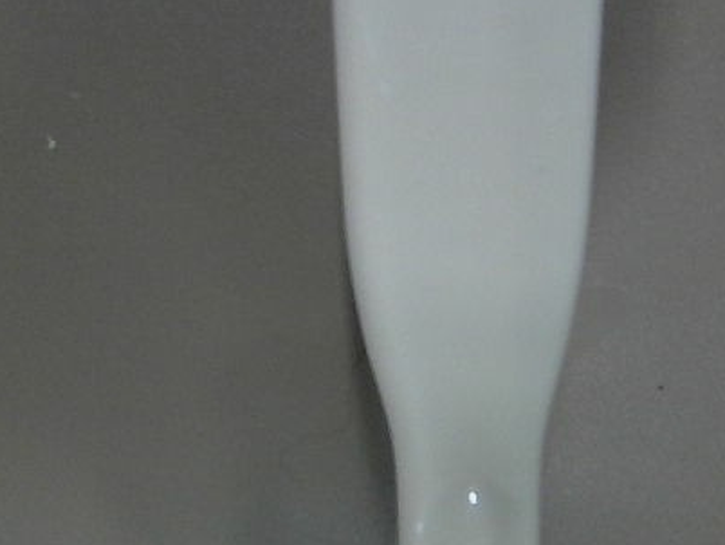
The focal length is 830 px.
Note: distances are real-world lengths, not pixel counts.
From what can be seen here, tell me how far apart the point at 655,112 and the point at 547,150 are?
9.1cm

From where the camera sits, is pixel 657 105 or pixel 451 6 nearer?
pixel 451 6

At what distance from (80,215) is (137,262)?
0.019 metres

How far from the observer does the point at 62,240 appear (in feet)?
0.729

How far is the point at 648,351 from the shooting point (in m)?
0.224

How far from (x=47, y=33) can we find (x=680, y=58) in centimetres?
15.3

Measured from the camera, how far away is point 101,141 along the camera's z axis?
0.213m

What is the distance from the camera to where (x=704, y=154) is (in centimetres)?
20.6

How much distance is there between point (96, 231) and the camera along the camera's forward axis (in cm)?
22.1

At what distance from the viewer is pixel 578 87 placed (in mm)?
126

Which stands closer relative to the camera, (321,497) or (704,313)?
(704,313)

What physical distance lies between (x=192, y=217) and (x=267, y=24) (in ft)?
0.174

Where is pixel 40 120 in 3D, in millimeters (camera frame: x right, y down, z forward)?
(-80, -38, 212)

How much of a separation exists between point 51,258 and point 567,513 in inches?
6.33

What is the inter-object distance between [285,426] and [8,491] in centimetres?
8.5

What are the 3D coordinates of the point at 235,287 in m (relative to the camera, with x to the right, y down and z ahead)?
(-0.034, 0.004, 0.224)

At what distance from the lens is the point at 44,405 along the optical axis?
238 millimetres

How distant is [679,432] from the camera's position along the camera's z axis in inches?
9.11

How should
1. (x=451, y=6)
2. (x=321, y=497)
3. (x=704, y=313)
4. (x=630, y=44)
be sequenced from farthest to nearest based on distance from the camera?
(x=321, y=497), (x=704, y=313), (x=630, y=44), (x=451, y=6)

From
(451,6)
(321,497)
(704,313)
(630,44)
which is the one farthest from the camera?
(321,497)

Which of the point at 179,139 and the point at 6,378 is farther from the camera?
the point at 6,378

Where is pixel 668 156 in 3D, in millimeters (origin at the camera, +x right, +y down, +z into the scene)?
(77, -29, 207)

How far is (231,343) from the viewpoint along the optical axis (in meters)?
0.230
